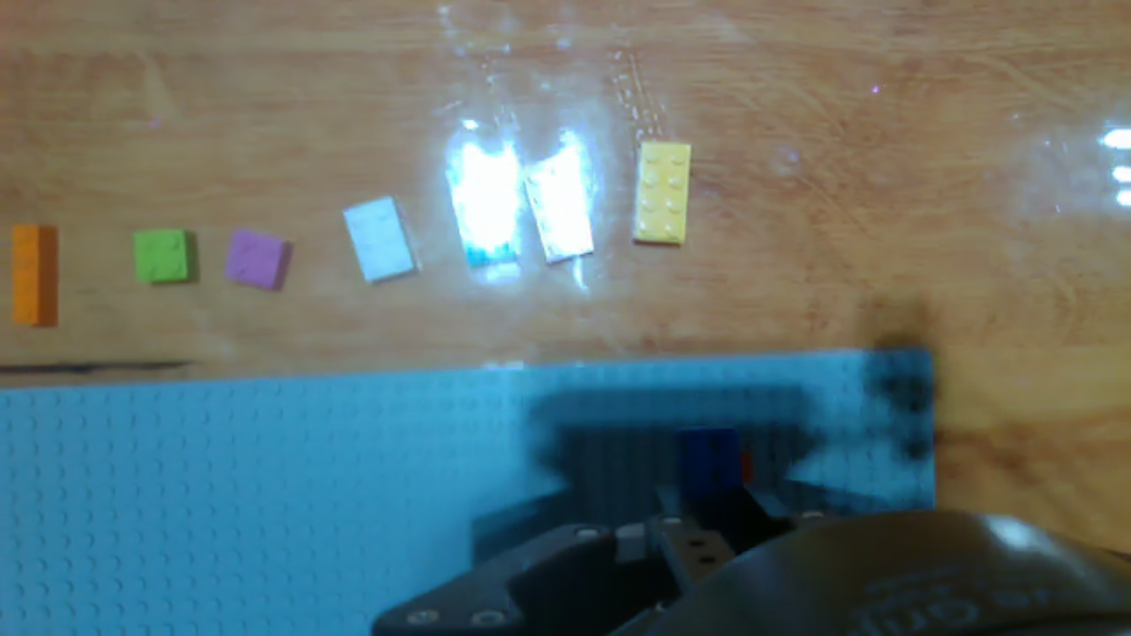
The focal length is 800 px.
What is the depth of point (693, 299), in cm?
27.2
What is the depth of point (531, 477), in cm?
26.8
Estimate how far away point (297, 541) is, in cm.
26.8
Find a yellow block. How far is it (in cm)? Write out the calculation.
Position in the image: (665, 158)
Opposite edges: (658, 241), (665, 144)
Apparent size = sqrt((665 - 658)^2 + (241 - 144)^2) = 97 px
Real size: about 3.2 cm
Depth = focal length * real size / apparent size = 800 * 3.2 / 97 = 26.4 cm
